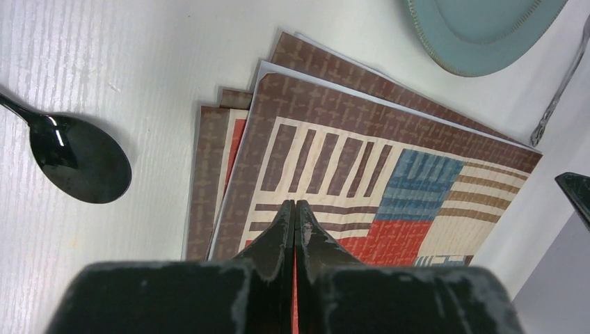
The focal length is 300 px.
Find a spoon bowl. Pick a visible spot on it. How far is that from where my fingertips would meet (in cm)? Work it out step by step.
Where the fingertips would meet: at (295, 205), depth ≈ 14.9 cm
Spoon bowl: at (86, 168), depth ≈ 16.4 cm
Ahead = object depth - fingertip depth = 16.4 - 14.9 = 1.5 cm
Right of the fingertips ≈ -11.5 cm
Down from the fingertips ≈ -1.9 cm
Total distance = √(ahead² + right² + down²) = √(1.5² + (-11.5)² + (-1.9)²) = 11.8 cm
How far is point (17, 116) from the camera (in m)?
0.151
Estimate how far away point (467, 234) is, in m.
0.420
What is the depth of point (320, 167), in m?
0.253
